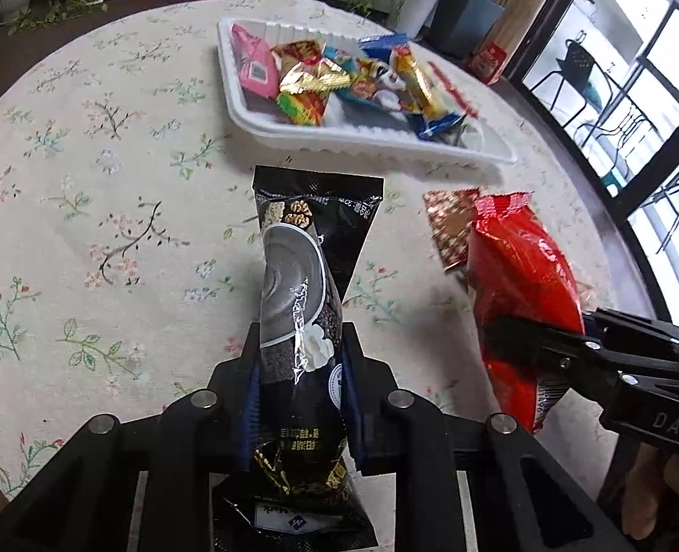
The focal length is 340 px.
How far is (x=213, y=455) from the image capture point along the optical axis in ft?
0.21

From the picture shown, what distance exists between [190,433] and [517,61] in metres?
3.09

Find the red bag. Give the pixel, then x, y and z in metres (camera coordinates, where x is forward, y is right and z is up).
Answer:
(522, 274), at (0.127, 0.076, -0.001)

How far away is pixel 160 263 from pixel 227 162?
0.278ft

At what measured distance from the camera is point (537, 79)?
2144mm

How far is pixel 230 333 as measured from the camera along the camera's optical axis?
0.15 metres

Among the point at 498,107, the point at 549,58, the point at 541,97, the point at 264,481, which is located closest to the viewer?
the point at 264,481

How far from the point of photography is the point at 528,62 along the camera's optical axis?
2048 millimetres

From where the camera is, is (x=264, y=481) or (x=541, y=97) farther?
(x=541, y=97)

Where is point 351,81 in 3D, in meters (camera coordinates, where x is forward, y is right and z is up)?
(0.245, 0.013, 0.156)

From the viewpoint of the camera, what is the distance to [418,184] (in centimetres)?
26.0

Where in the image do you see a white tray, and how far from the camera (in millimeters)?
(367, 136), 213 millimeters

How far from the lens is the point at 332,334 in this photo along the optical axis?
0.333ft

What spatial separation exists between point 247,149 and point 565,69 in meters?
2.97

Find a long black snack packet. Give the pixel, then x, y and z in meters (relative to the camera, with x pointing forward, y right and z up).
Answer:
(298,291), at (0.103, -0.012, -0.005)

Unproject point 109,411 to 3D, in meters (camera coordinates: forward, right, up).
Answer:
(0.115, -0.097, -0.062)

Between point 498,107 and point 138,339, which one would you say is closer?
point 138,339

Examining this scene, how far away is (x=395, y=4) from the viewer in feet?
5.38

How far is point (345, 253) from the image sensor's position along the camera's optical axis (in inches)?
4.97
